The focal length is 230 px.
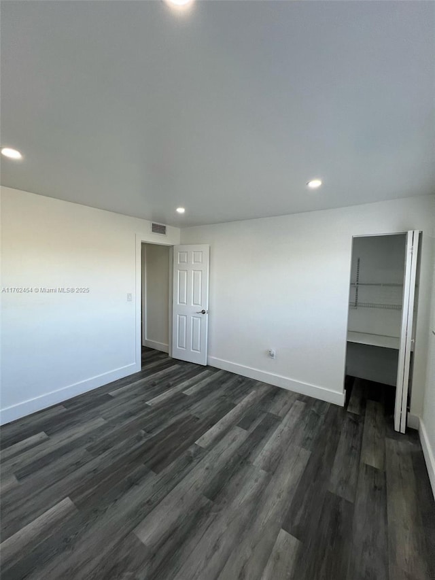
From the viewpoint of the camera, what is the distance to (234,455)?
6.92 feet

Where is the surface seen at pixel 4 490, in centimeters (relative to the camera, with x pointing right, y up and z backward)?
(-160, -151, -173)

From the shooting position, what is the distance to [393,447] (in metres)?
2.24

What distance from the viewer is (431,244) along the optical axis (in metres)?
2.39

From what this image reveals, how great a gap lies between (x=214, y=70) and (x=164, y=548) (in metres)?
2.54

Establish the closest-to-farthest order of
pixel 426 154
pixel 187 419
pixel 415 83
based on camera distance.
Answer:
pixel 415 83 < pixel 426 154 < pixel 187 419

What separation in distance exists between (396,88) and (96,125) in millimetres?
1584

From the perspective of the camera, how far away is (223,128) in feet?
4.57

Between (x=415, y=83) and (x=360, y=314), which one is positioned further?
(x=360, y=314)

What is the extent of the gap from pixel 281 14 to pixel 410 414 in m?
3.45

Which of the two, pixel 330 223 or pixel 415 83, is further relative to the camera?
pixel 330 223

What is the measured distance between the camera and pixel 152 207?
306cm

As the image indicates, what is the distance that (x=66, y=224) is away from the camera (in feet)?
9.46

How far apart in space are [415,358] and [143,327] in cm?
472

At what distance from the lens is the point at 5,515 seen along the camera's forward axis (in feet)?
5.08

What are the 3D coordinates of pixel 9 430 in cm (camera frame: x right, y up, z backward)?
(-216, -145, -239)

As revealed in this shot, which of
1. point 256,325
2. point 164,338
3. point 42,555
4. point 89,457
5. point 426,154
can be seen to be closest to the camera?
point 42,555

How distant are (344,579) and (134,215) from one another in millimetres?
4056

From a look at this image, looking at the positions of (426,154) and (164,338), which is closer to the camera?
(426,154)

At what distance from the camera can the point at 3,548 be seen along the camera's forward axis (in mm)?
1358

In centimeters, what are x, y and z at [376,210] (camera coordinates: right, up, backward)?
(184, 92, -266)

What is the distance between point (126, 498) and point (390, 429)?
267 centimetres

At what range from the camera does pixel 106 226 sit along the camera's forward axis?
3.29 metres
